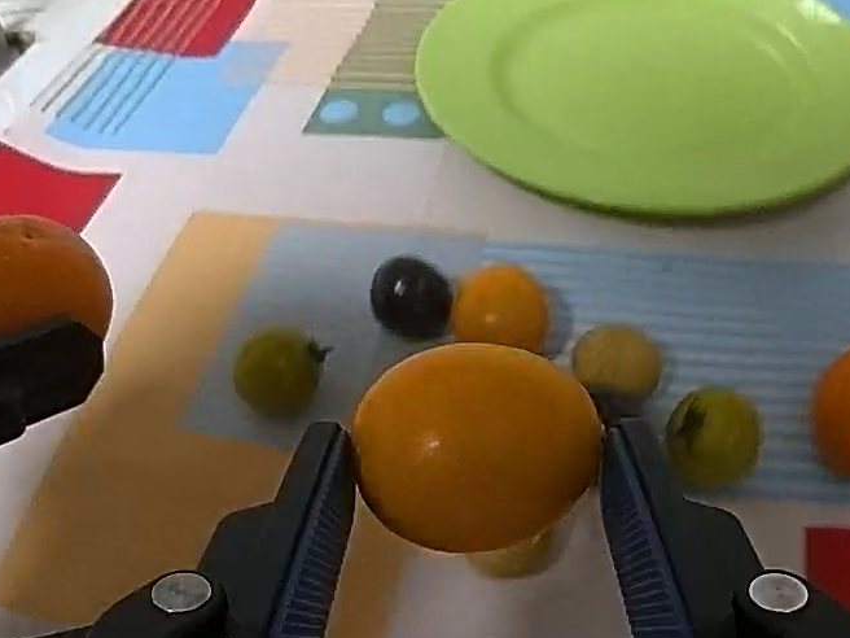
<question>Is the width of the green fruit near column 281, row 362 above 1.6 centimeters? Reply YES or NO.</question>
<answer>YES.</answer>
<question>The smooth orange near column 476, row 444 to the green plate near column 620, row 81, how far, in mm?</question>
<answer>Around 284 millimeters.</answer>
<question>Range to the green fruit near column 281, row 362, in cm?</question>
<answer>Around 23.5 centimeters.</answer>
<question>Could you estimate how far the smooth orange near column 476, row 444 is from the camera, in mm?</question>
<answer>Around 102 millimeters.</answer>
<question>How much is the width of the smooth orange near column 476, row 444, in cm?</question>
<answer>Around 3.4 centimeters.</answer>
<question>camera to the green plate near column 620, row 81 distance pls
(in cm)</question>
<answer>Around 36.1 centimeters.</answer>
